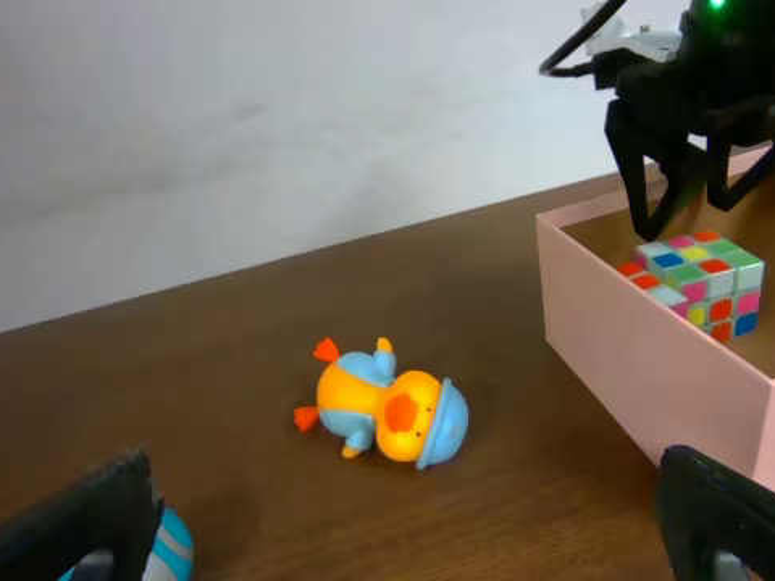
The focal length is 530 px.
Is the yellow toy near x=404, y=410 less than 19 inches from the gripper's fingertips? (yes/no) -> Yes.
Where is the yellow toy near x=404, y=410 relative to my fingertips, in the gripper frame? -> 0.2 inches to the left, 4.5 inches down and 6.4 inches forward.
